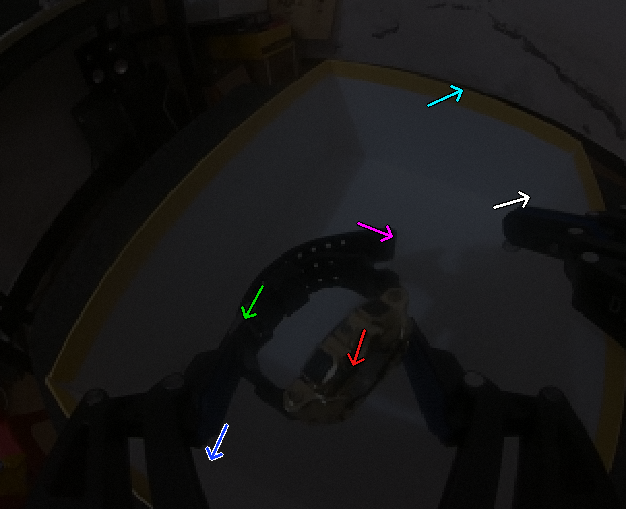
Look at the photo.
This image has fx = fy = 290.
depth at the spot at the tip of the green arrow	99 mm
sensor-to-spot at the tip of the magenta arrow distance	123 mm
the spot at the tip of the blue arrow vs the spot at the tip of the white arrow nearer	the spot at the tip of the blue arrow
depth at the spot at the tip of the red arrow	73 mm
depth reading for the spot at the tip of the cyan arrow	185 mm
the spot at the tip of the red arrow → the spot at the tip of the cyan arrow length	226 mm
